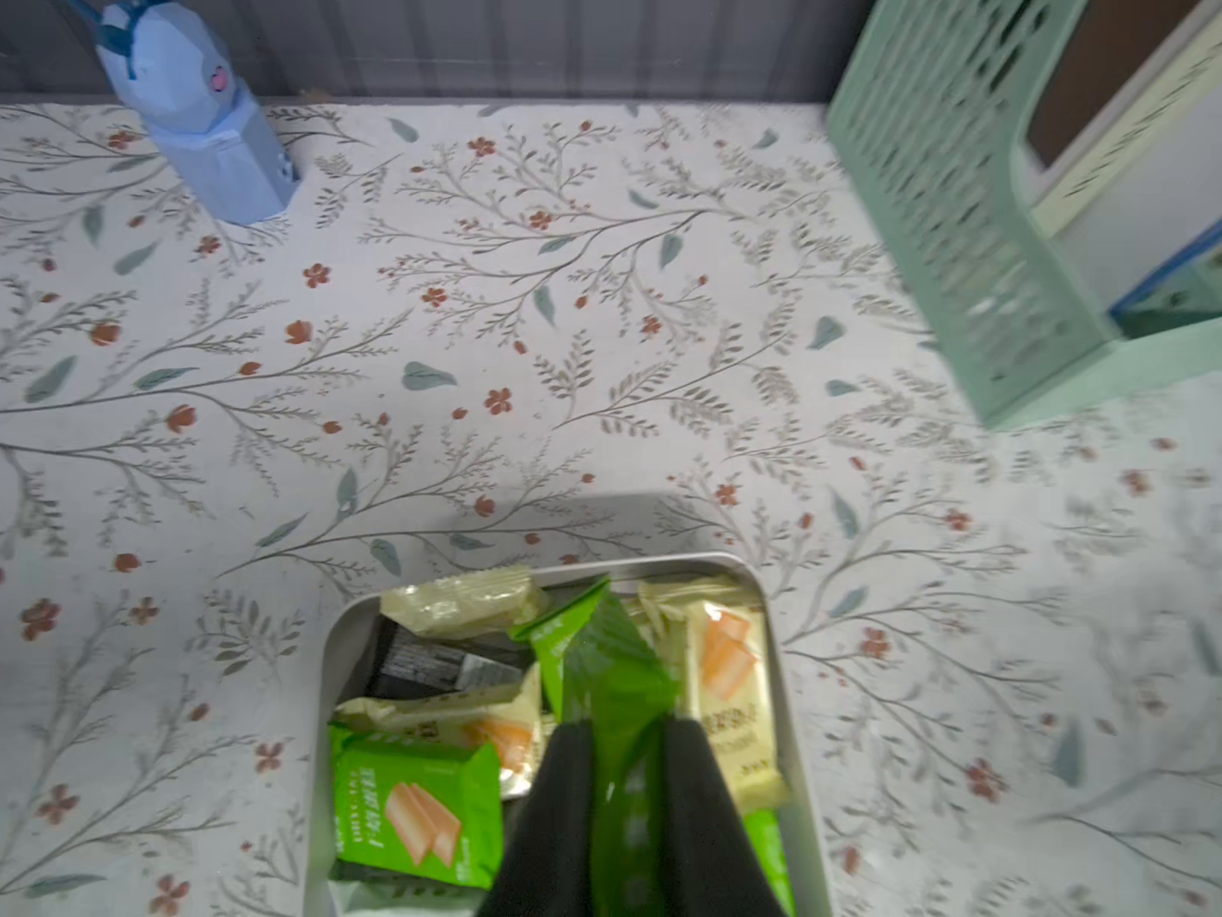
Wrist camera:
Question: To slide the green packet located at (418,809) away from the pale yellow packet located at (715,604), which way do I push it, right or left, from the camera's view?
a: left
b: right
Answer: a: left

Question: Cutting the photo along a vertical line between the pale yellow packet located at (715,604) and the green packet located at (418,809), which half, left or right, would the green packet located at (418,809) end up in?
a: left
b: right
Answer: a: left

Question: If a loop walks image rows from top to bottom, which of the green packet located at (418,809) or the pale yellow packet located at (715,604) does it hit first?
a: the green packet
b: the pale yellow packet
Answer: b: the pale yellow packet

